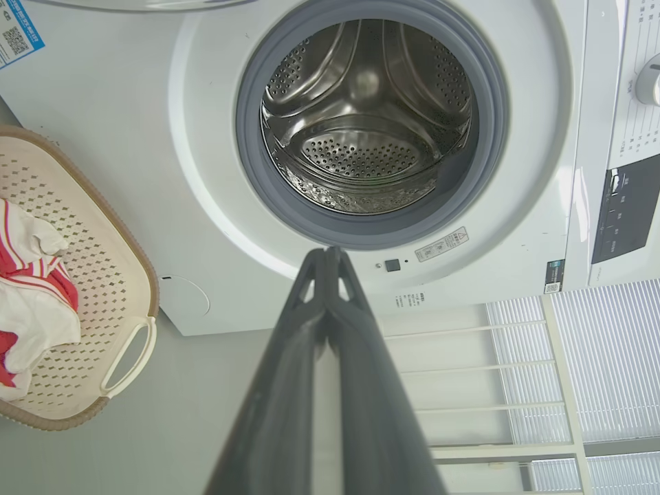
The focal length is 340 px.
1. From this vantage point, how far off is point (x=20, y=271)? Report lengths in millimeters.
The camera is 406 mm from point (x=20, y=271).
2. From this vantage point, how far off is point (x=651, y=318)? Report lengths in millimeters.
The camera is 1672 mm from point (x=651, y=318).
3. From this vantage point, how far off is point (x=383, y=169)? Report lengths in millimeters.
The camera is 866 mm from point (x=383, y=169).
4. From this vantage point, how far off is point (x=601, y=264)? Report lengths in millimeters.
The camera is 503 mm from point (x=601, y=264).
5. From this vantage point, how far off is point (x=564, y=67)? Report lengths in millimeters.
The camera is 349 mm from point (x=564, y=67).
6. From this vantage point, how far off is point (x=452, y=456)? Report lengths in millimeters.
The camera is 1821 mm from point (x=452, y=456).
